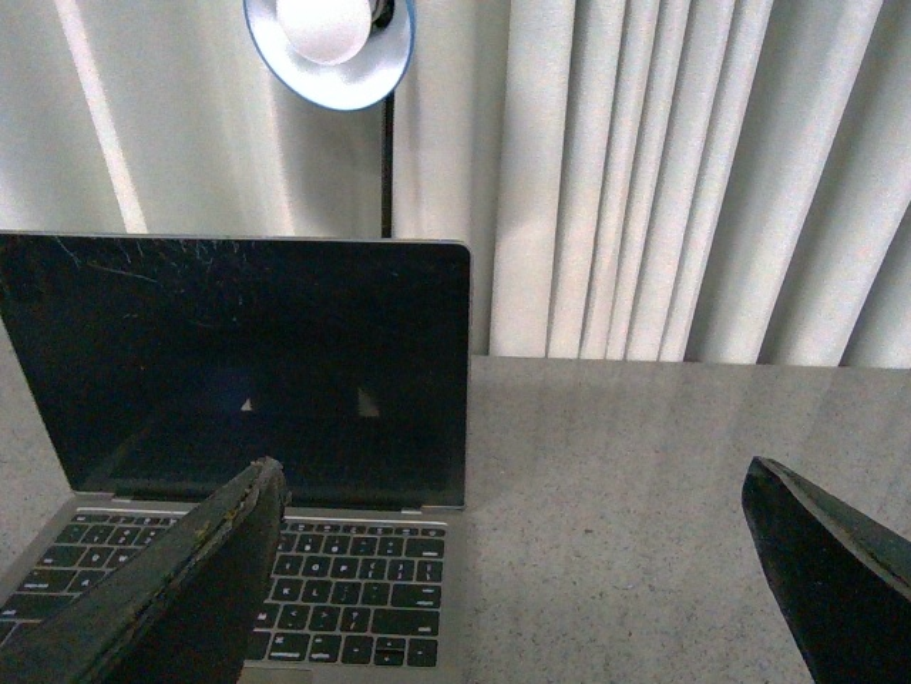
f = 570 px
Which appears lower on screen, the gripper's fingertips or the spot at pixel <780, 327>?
the gripper's fingertips
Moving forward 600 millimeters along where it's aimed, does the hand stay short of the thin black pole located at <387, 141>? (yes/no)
no
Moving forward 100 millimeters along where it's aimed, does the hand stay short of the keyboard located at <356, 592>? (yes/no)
yes
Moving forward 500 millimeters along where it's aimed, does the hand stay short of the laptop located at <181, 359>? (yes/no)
no
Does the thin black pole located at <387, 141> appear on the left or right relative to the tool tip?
left
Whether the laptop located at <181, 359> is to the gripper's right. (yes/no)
no
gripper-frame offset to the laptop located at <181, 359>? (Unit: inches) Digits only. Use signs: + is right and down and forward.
-7.4, 4.8, 9.5
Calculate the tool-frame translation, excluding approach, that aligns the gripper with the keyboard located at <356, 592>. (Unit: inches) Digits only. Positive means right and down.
-2.9, 10.0
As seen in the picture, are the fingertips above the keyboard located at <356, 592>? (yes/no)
yes
